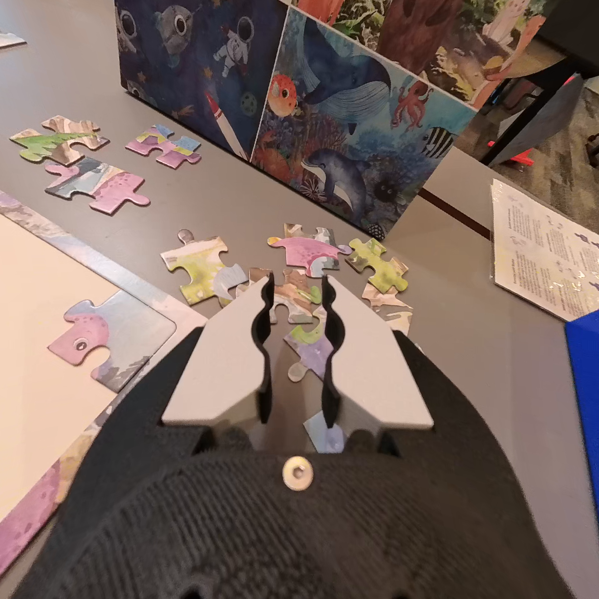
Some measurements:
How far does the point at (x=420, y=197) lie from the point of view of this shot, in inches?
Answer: 11.9
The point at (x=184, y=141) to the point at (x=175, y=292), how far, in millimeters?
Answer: 164
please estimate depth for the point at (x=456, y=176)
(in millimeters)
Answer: 350
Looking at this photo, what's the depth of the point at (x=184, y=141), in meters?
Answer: 0.240
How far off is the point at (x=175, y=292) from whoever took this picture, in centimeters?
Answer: 16.9
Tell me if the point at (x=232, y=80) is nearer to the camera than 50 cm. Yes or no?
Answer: yes
